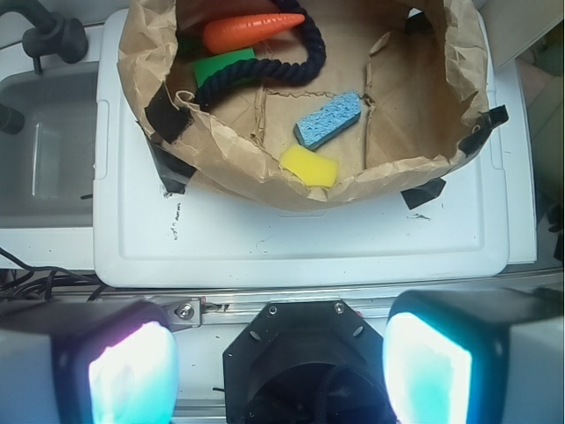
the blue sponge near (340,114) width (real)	0.029 metres
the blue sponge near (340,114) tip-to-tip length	0.068 metres
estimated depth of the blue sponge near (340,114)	0.273 metres
